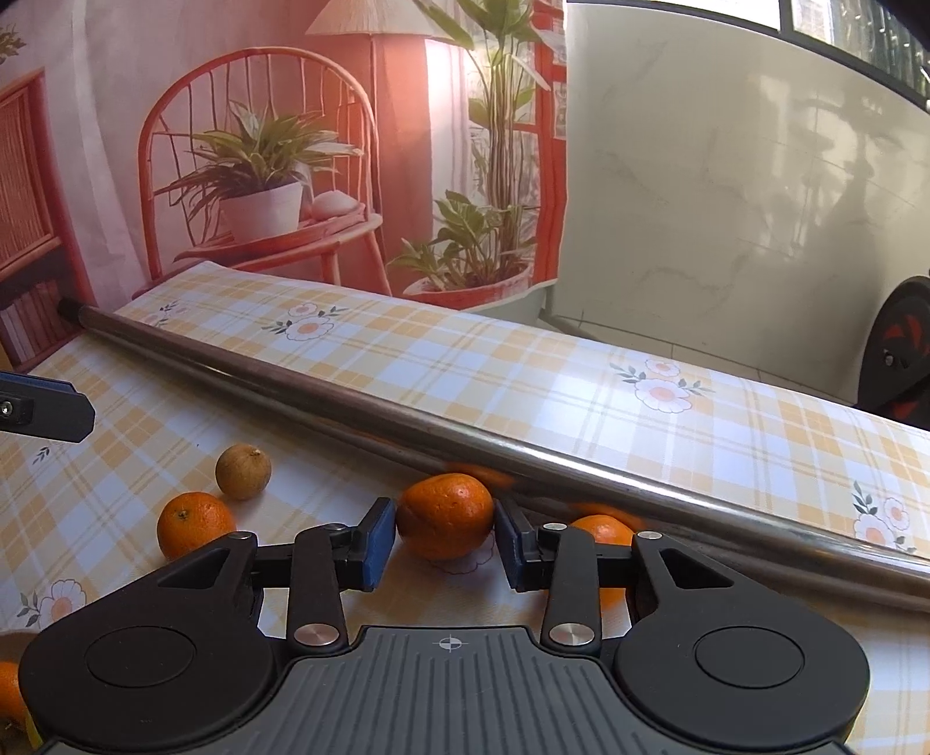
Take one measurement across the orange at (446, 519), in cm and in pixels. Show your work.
Real size ~ 2.9 cm
Opposite edges: (436, 476), (455, 558)
Size in pixels = sqrt((455 - 436)**2 + (558 - 476)**2) = 84 px
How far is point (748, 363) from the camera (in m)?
1.072
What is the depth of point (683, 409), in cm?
24.1
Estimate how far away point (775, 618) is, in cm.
4.8
